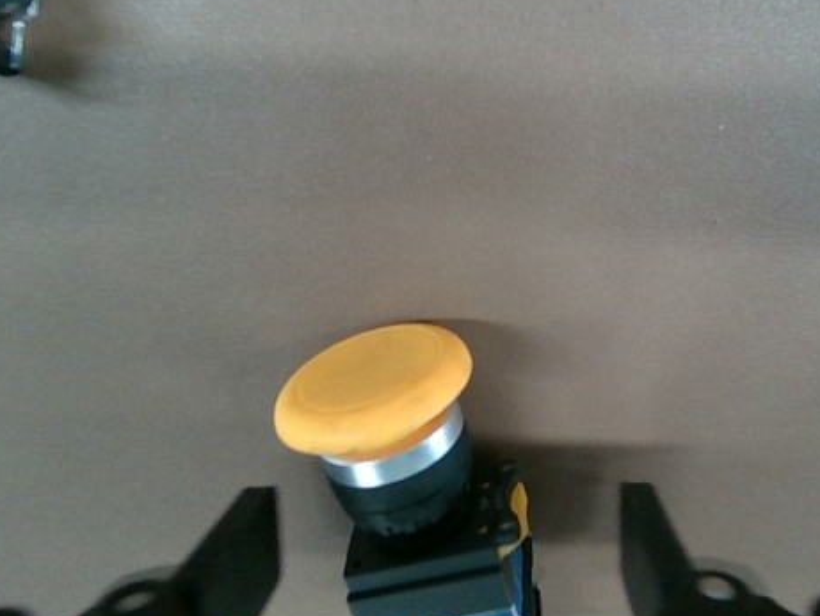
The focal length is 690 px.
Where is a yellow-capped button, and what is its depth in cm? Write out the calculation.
Pixel: (360, 401)
Endpoints: (273, 419), (470, 370)
Size in pixels = √((470 − 273)² + (419 − 370)²) = 203 px
Real size ≈ 3.9 cm
Distance from the camera = focal length × real size ÷ size in pixels = 690 × 3.9 ÷ 203 = 13.3 cm
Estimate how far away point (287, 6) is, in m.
0.132
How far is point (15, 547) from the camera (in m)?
0.169
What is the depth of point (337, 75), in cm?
13.5
